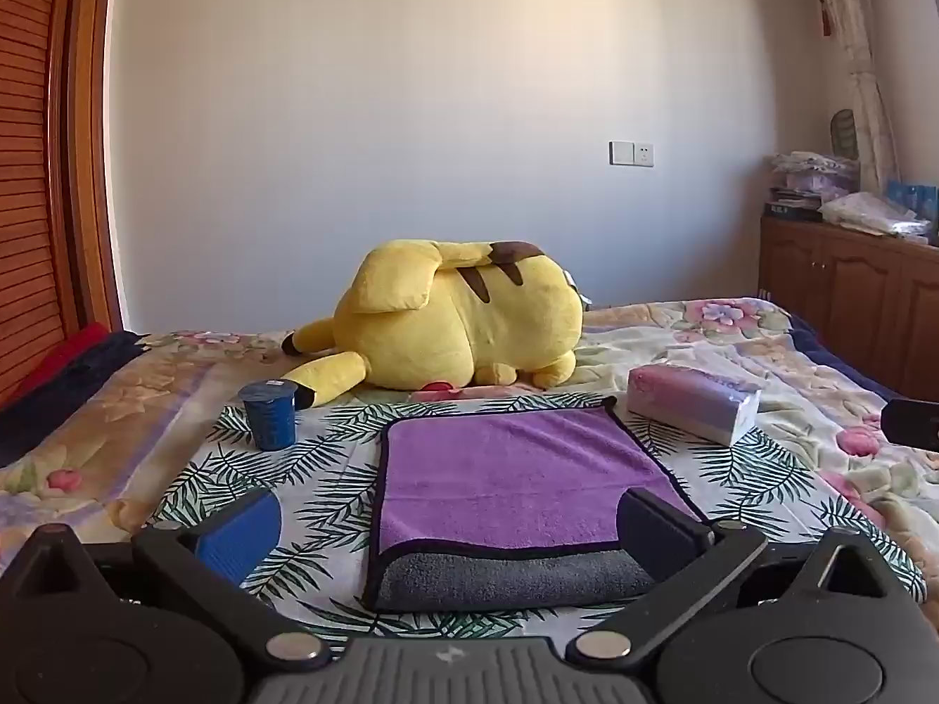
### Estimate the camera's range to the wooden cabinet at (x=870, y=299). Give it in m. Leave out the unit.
1.164

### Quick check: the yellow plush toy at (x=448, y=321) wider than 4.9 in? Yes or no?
yes

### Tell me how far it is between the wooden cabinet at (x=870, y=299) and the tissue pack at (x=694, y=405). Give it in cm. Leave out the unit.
116.4

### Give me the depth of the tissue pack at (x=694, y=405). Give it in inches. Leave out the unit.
21.4

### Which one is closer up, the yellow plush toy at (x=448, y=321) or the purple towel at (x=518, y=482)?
purple towel

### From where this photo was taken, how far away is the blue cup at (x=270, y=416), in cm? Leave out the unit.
52.9

